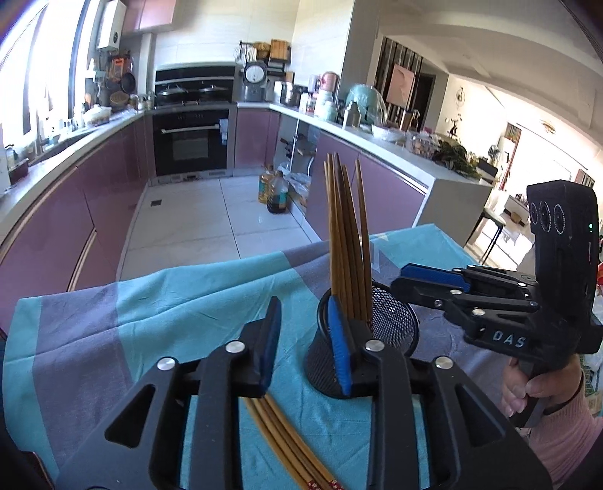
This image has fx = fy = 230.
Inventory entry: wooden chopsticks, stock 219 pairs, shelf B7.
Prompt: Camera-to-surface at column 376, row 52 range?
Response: about 2.42 metres

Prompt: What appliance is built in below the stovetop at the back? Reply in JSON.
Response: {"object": "oven"}

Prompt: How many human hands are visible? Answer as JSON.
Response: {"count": 1}

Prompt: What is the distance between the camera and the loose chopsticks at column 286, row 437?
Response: about 0.16 metres

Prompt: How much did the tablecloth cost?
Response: The photo can't show what the tablecloth cost.

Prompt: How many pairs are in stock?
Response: 219 pairs

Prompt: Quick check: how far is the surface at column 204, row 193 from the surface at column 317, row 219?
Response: about 1.15 metres

